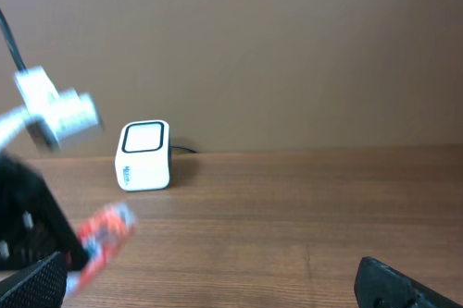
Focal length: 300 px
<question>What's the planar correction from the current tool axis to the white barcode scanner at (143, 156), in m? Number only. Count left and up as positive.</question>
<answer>(+0.117, -0.132)</answer>
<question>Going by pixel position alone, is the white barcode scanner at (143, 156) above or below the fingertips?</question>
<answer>above</answer>
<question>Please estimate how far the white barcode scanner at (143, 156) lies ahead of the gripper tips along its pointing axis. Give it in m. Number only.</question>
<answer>0.389</answer>
